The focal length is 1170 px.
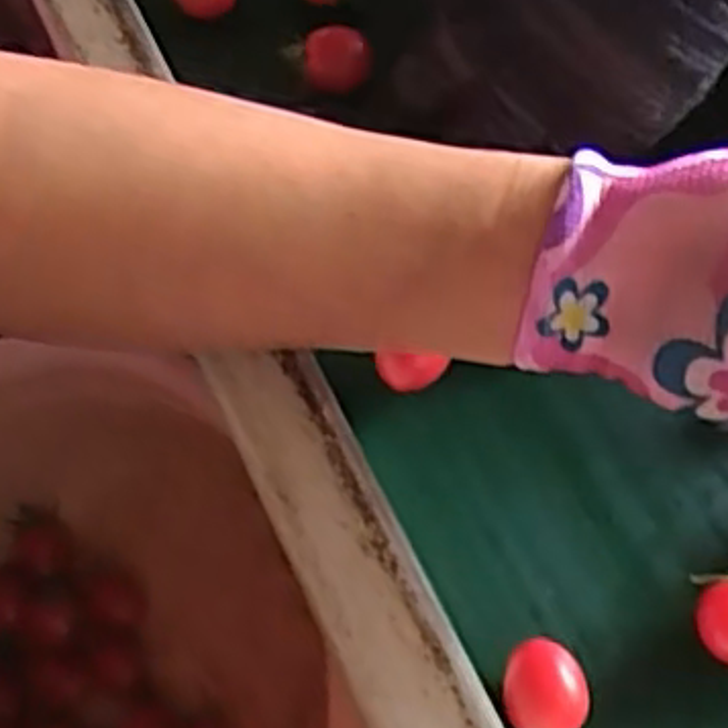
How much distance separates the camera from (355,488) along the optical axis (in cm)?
35.2

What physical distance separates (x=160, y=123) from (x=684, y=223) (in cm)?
15.3

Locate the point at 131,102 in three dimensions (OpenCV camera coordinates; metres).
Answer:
(-0.069, -0.078, 0.345)

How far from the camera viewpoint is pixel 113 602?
0.544 meters

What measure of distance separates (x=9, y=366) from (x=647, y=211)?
29.6 centimetres

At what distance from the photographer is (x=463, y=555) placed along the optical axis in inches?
15.69

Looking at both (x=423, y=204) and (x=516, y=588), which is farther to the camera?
(x=516, y=588)

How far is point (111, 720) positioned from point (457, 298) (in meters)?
0.323

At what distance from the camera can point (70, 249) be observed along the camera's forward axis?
1.106 feet

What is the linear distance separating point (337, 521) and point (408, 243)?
8.5 cm

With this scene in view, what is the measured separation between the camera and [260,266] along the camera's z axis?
33.3 cm

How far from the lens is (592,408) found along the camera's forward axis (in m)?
0.410

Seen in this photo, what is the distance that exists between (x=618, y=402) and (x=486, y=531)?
0.065 m

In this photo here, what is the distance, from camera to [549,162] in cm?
32.4

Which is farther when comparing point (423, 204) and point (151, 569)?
point (151, 569)

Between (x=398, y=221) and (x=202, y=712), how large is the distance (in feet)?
0.982

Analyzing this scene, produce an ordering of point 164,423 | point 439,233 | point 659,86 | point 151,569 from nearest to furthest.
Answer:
1. point 439,233
2. point 659,86
3. point 164,423
4. point 151,569

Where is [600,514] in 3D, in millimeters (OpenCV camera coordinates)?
(80, 51, 399)

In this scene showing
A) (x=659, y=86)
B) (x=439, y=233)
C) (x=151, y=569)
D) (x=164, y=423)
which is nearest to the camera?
(x=439, y=233)

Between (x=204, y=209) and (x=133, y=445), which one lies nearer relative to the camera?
(x=204, y=209)

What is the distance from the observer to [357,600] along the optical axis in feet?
1.113

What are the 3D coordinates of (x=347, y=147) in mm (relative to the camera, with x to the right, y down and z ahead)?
(-5, -64, 342)

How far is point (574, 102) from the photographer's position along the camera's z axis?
0.393 m
